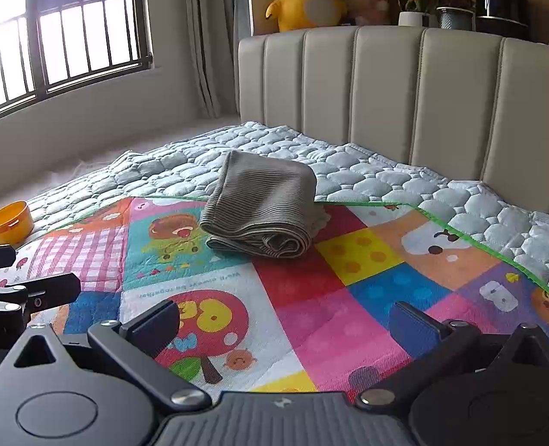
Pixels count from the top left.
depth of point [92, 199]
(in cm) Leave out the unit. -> 72.2
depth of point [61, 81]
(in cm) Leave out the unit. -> 139.8
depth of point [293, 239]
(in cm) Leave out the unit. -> 43.9
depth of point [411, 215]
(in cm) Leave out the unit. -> 52.1
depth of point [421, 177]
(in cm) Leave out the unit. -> 66.4
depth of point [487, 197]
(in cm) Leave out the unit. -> 54.4
